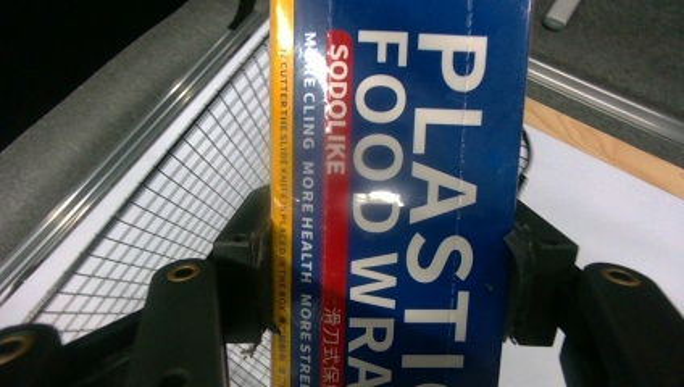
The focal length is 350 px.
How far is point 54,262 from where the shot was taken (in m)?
0.359

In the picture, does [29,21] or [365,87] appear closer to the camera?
[365,87]

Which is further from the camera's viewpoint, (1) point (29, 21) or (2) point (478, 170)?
(1) point (29, 21)

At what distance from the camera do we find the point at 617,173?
14.22 inches

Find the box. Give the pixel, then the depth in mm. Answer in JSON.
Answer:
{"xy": [404, 200], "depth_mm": 72}

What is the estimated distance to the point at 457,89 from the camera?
69mm

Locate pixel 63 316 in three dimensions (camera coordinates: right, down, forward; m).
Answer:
(-0.273, 0.121, 0.342)

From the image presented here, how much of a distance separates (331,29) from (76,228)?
428mm

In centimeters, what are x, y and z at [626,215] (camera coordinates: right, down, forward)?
(28.5, 2.1, 34.6)

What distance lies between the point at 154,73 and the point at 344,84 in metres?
1.333

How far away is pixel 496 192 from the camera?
70 mm

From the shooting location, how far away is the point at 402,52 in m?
0.067

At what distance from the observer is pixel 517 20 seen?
68 millimetres

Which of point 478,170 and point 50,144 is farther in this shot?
point 50,144

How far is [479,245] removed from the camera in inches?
2.79

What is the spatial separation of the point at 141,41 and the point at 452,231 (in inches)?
57.78

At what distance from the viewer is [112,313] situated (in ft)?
1.143
